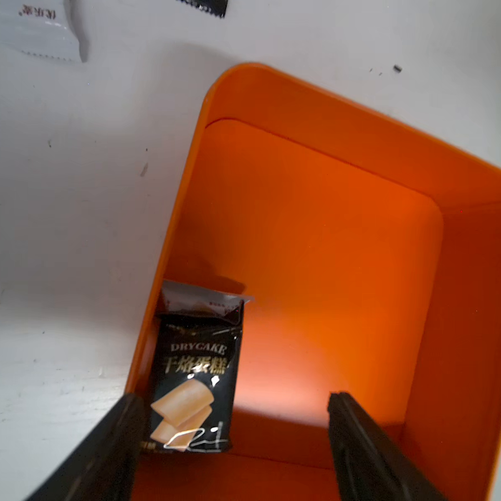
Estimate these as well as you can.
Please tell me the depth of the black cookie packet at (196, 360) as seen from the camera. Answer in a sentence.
Along the camera's viewing axis, the black cookie packet at (196, 360) is 13.5 centimetres out.

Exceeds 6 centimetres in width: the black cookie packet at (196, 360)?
No.

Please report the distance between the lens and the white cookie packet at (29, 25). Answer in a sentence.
Seen from the camera, the white cookie packet at (29, 25) lies at a depth of 14.2 centimetres.

